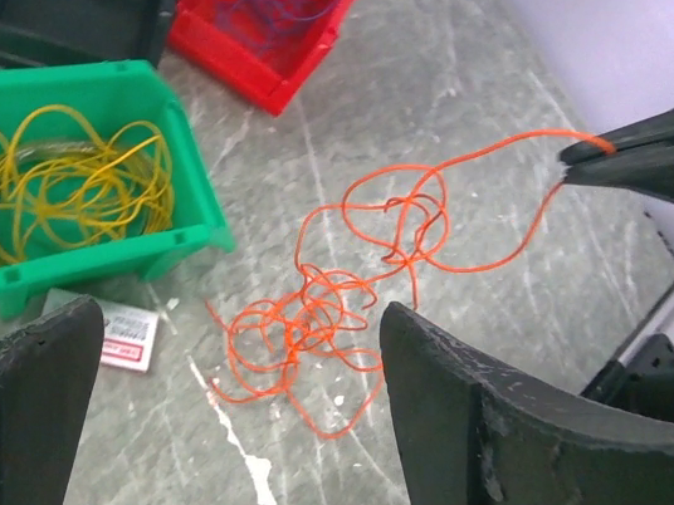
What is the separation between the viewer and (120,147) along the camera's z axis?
0.359 m

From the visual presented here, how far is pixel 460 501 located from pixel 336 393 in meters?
0.319

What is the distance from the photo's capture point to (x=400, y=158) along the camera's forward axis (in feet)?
1.735

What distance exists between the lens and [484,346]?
1.649 feet

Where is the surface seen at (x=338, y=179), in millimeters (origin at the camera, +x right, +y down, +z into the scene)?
(0, -64, 479)

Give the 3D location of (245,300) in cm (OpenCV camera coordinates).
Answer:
(-6.7, 3.5, 39.1)

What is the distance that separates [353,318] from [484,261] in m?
0.169

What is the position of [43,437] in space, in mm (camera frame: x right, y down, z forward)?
(-60, 38, 104)

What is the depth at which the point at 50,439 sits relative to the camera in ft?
0.354

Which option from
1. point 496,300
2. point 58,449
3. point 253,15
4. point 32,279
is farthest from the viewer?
point 496,300

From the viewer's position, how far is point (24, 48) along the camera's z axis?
32.6 cm

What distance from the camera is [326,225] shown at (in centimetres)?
45.4

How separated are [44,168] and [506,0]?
2.091 feet

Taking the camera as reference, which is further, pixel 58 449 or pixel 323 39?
pixel 323 39

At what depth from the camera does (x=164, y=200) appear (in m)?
0.362

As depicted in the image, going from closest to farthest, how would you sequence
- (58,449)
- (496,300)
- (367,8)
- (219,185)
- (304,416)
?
(58,449), (304,416), (219,185), (496,300), (367,8)

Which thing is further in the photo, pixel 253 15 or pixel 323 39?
pixel 253 15

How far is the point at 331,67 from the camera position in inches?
20.54

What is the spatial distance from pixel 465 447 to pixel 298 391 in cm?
31.0

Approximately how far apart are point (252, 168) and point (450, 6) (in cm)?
38.0

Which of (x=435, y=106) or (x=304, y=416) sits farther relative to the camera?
(x=435, y=106)

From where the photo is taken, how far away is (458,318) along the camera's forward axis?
0.498m

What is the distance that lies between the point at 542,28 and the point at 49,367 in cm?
81.2
